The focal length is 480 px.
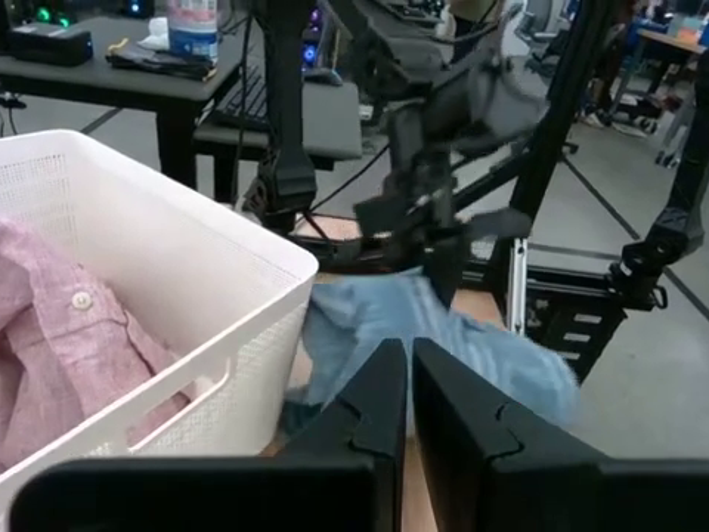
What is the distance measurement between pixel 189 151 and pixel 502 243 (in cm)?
69.7

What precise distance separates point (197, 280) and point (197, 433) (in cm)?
18.7

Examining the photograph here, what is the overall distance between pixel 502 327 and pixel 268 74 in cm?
49.4

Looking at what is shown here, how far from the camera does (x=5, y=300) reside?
0.374 m

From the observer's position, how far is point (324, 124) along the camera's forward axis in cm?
118.7

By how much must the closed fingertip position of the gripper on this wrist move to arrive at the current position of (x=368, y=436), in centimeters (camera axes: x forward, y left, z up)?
(-4.7, 0.9, -0.2)

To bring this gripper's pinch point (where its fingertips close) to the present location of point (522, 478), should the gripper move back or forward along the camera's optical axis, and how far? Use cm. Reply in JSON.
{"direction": "back", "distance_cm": 5.9}

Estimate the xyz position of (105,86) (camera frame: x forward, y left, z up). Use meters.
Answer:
(0.951, 0.494, 0.356)

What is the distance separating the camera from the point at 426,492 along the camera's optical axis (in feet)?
1.549

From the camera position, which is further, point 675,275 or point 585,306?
point 675,275

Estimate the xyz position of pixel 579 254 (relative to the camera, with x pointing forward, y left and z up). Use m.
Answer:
(3.054, -1.448, 0.070)

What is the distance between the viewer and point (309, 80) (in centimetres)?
152.3

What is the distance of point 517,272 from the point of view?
733 mm

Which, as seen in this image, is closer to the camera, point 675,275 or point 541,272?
point 541,272

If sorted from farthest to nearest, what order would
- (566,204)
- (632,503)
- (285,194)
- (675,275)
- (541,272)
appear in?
(566,204), (675,275), (541,272), (285,194), (632,503)

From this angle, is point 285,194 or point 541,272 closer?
point 285,194

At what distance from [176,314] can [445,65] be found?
379 mm

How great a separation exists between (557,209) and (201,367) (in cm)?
372.8

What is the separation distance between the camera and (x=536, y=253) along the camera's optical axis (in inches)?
118.45

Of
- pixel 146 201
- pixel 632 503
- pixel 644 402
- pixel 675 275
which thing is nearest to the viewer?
pixel 632 503

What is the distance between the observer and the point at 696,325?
2.523m

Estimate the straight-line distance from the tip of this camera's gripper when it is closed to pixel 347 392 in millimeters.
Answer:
34

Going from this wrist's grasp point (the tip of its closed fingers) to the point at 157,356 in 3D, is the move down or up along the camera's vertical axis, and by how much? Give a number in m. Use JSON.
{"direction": "down", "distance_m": 0.065}

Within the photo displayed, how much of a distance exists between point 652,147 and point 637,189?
168.0 cm

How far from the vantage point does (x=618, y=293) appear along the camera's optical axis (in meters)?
0.812

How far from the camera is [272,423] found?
18.51 inches

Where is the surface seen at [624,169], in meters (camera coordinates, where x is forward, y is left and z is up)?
(4.656, -2.648, 0.950)
